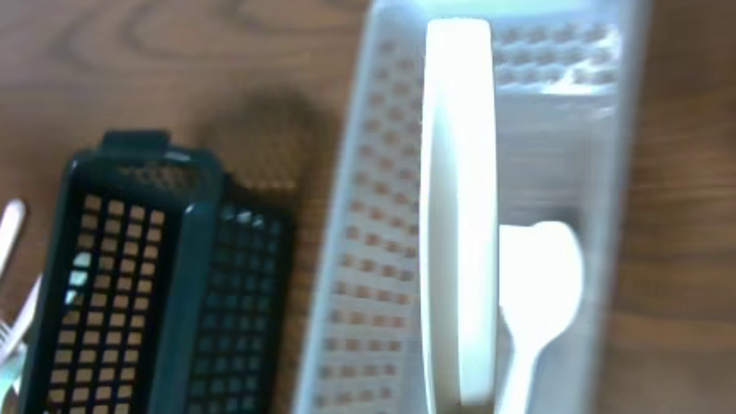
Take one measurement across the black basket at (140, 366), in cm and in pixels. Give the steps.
True span ≈ 13.8 cm
Endpoints: (29, 349), (269, 386)
Apparent span = √((269 − 29)² + (386 − 349)²) = 243 px
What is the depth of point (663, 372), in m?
0.275
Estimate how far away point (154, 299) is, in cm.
38.0
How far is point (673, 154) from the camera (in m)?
0.286
